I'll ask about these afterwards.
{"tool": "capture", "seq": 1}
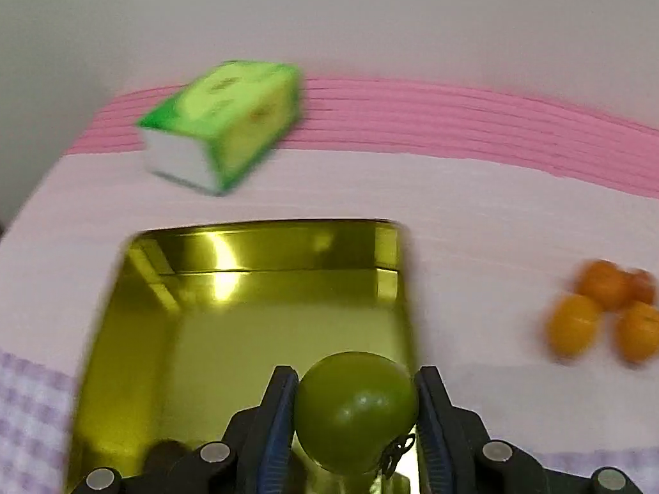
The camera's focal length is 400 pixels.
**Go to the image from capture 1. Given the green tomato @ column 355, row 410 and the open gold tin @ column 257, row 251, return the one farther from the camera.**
That's the open gold tin.

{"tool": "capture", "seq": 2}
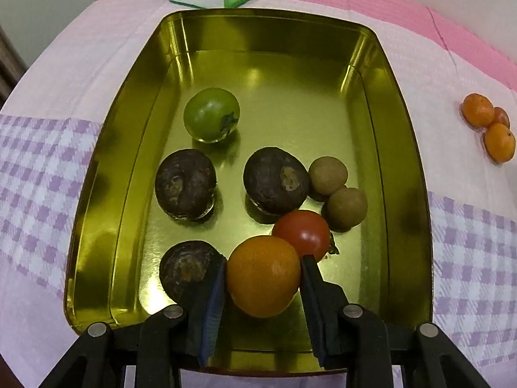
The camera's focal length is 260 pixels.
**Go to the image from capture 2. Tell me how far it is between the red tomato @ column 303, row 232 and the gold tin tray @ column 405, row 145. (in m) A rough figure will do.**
Best guess: 0.08 metres.

